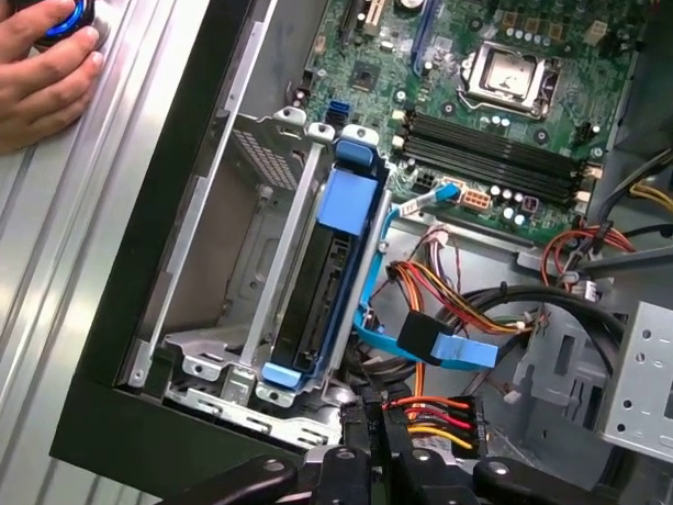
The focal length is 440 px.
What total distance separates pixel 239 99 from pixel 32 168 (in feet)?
0.931

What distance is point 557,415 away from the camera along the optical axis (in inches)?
10.97

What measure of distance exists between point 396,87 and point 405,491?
1.016 ft

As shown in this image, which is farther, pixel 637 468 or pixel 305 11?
pixel 305 11

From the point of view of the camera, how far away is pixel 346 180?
19.8 cm

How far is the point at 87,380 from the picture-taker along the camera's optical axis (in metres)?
0.178

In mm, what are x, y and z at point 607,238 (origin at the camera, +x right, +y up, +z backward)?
(181, 9, -287)

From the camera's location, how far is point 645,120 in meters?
0.309

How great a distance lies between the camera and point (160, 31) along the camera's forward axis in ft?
1.258

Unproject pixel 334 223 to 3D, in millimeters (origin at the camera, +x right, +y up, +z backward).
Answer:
(-1, 13, -196)

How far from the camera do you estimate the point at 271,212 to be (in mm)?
356

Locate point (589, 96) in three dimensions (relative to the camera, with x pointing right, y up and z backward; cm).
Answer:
(19.7, 12.2, -33.8)

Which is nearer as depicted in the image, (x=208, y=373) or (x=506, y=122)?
(x=208, y=373)

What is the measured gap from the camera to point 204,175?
0.191 meters

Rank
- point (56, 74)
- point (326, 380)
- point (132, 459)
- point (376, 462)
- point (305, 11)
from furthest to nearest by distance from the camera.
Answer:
point (56, 74)
point (305, 11)
point (326, 380)
point (132, 459)
point (376, 462)

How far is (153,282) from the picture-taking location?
0.183m

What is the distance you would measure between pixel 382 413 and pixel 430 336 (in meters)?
0.036

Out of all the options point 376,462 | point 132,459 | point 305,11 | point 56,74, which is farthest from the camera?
point 56,74

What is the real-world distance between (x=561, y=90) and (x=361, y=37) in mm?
163

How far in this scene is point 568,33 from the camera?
1.126 feet

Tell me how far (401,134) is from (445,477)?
0.276m

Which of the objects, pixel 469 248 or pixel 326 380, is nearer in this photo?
pixel 326 380

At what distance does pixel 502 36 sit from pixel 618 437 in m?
0.301
